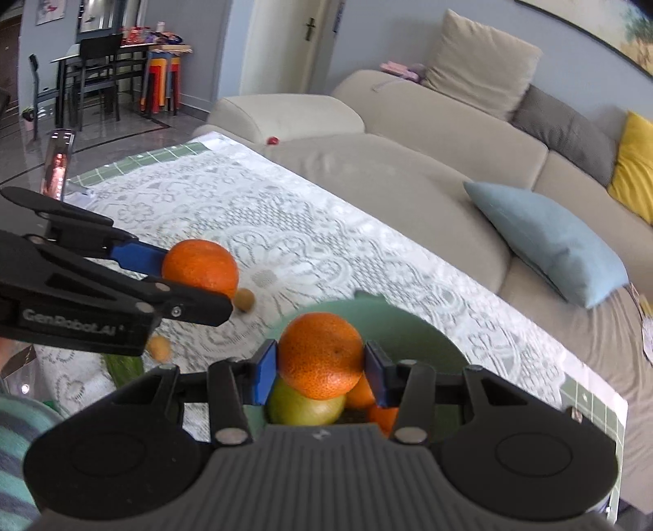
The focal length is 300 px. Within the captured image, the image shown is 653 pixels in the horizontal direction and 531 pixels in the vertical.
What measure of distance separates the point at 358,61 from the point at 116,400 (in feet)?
5.672

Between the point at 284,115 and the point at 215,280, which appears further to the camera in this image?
the point at 284,115

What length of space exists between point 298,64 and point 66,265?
3155 millimetres

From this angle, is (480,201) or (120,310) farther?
(480,201)

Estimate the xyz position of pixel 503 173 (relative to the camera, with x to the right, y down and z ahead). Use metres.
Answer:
(0.687, -0.384, 0.968)

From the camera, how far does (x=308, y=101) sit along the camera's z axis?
41.60 inches

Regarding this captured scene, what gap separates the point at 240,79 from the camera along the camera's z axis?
2.076 metres

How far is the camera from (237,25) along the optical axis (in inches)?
66.36

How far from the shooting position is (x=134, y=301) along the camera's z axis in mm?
89

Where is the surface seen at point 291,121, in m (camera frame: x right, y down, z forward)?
(-0.104, -0.514, 0.932)

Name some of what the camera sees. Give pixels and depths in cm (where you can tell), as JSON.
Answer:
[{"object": "lace-covered counter", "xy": [285, 213]}, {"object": "green bowl", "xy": [412, 327], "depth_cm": 27.8}, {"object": "yellow-green fruit", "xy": [304, 404]}]

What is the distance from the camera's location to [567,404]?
1.044ft

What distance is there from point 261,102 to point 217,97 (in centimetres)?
152.7

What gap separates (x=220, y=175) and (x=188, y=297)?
1.772ft

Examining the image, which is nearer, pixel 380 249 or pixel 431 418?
pixel 431 418

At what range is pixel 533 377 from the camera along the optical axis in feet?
1.152

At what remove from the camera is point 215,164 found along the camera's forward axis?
0.629m

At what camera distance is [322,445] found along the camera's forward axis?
5.1cm
